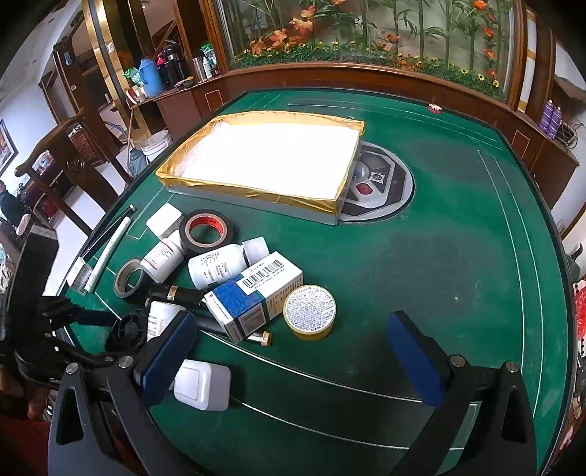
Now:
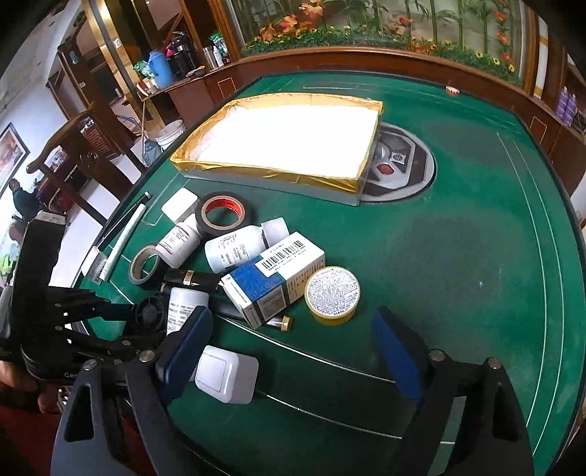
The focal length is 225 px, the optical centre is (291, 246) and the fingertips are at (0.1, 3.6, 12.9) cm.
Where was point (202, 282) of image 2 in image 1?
[186, 297]
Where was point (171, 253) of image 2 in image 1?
[155, 269]
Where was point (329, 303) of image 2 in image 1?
[306, 320]
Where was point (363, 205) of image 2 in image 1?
[341, 225]
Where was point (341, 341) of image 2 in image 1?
[319, 355]
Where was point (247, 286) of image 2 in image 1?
[229, 303]
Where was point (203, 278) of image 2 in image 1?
[186, 293]
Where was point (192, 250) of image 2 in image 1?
[176, 266]
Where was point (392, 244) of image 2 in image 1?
[369, 262]
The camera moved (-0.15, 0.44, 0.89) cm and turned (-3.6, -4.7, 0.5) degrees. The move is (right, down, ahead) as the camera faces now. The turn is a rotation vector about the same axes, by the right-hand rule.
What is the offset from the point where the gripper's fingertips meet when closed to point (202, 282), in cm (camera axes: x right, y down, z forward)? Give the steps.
Same point in image 1: (186, 297)
Lens distortion: too large to triangulate
Depth by eye: about 20.2 cm
Right of the camera: about -8.5 cm
Down from the camera: about 3.4 cm
From the fingertips = (right, down, depth) - fingertips = (-8.5, 3.4, 20.2) - (0.1, 3.6, 12.9) = (-8.6, -0.2, 7.3) cm
Between the fingers? no
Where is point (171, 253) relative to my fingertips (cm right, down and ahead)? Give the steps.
Same point in image 1: (155, 269)
Lens distortion: too large to triangulate
Depth by eye: about 21.0 cm
Right of the camera: about -12.5 cm
Down from the camera: about 0.8 cm
From the fingertips = (right, down, depth) - fingertips = (-12.5, 0.8, 21.0) - (0.1, 3.6, 12.9) = (-12.6, -2.8, 8.1) cm
Between the fingers? no
